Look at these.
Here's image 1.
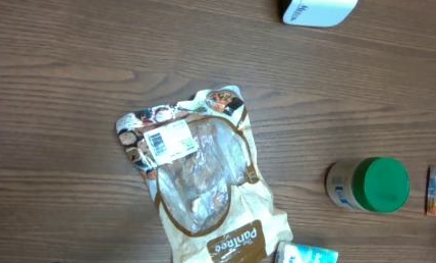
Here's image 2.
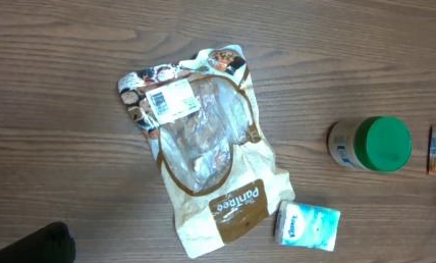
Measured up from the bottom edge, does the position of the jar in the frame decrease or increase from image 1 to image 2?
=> increase
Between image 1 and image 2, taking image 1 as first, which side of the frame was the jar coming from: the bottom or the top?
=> the bottom
